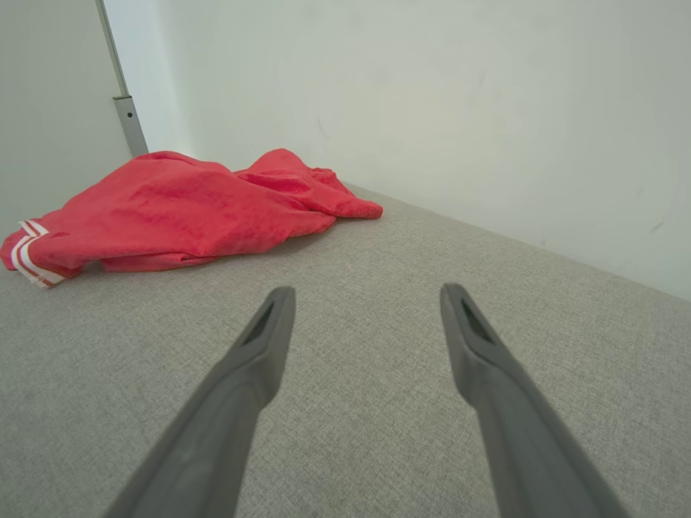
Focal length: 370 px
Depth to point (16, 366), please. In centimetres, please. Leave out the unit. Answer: 25.5
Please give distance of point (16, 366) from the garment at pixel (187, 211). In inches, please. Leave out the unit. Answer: 6.4
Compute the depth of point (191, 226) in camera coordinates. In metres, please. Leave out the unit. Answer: 0.328
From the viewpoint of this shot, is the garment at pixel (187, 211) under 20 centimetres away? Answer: no
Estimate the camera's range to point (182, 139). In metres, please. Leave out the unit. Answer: 1.193
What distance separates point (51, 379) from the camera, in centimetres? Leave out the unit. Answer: 24.1
